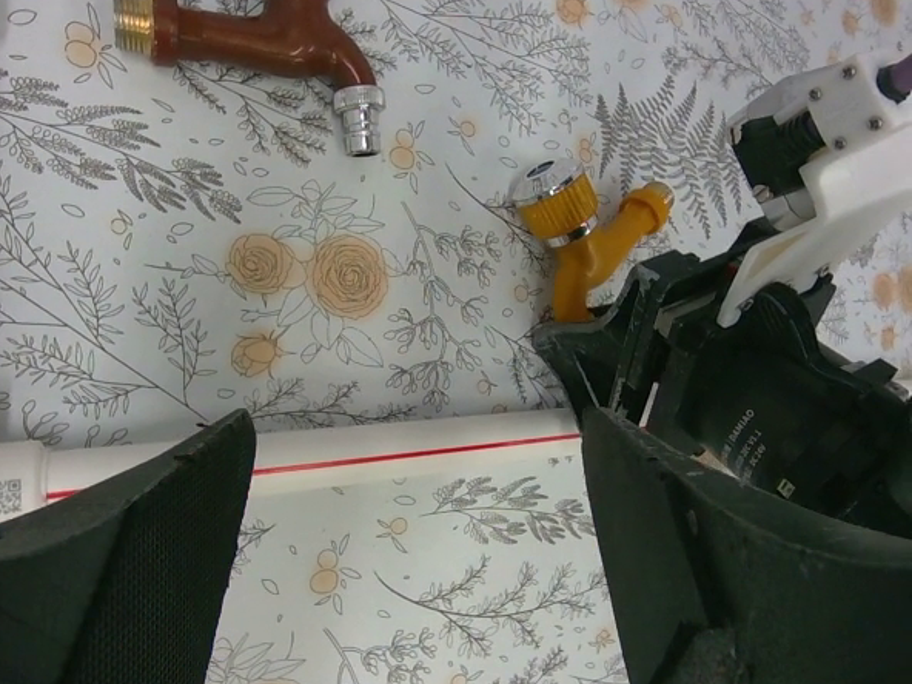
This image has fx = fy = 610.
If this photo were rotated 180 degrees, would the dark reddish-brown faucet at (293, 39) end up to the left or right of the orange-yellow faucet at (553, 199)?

right

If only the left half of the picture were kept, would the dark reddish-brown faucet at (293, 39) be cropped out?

no

